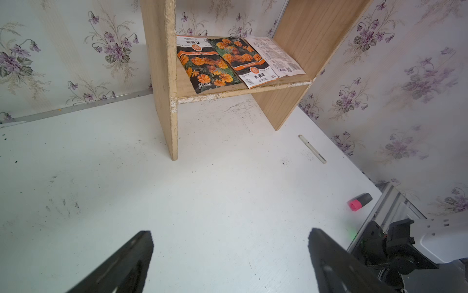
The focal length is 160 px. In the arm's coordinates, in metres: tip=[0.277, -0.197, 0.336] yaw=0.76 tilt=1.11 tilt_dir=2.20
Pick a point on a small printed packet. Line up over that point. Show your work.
Small printed packet: at (208, 71)
Where the gripper would land: (191, 262)
Gap right in the image: about -0.023 m (measured parallel to the ground, though from here the point appears right of the landing spot)
Gap up in the image: about 0.301 m
Image right, in the arm's axes = (cos(yaw), sin(yaw)) = (cos(0.76), sin(0.76)) = (0.725, 0.689)
Image up, in the arm's axes = (-sin(yaw), cos(yaw)) = (-0.689, 0.725)
Move = gap right * image right + gap up * image up = -0.023 * (0.725, 0.689) + 0.301 * (-0.689, 0.725) = (-0.224, 0.202) m
Target = tip + move = (0.277, -0.197) + (-0.224, 0.202) = (0.053, 0.005) m
Length of the move = sqrt((-0.224)^2 + 0.202^2) = 0.302 m
Lined up to begin with (within 0.02 m)? 0.302 >= 0.02, so no
